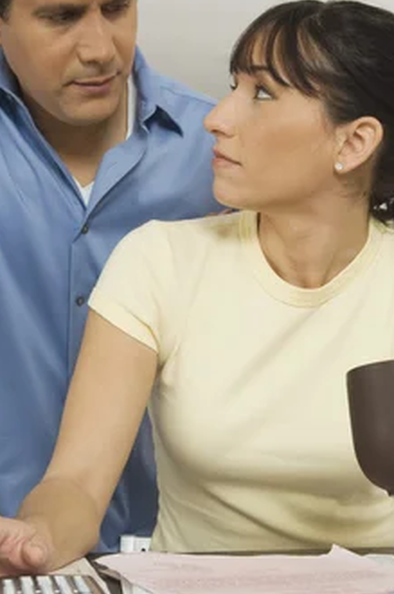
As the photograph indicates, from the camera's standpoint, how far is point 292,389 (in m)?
1.42

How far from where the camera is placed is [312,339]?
1.45m

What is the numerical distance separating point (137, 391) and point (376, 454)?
41 cm

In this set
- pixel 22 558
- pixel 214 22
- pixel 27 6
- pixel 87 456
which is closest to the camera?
pixel 22 558

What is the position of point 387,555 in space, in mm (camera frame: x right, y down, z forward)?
(192, 260, 1209)

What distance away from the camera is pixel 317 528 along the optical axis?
1.40 m

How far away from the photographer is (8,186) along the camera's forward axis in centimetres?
178

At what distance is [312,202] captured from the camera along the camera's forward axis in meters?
1.52

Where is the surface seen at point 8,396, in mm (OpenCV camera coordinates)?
(-288, 152, 1816)

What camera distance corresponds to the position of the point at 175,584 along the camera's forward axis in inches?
39.3

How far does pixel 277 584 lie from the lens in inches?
40.4

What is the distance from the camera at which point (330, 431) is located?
4.56 ft

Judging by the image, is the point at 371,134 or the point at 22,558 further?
the point at 371,134

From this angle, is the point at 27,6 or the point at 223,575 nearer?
the point at 223,575

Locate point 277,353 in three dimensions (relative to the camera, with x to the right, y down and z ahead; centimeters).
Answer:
(10, 7, 145)

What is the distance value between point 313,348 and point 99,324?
0.26m

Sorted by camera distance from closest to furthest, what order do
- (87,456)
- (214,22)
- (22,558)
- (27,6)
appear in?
1. (22,558)
2. (87,456)
3. (27,6)
4. (214,22)

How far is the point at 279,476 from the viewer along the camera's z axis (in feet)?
4.53

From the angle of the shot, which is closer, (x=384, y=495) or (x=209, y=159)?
(x=384, y=495)

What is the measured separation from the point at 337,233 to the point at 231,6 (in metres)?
4.79

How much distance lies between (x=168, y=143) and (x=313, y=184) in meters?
0.43

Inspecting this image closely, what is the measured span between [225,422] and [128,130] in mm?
671

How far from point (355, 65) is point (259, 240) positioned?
0.82 ft
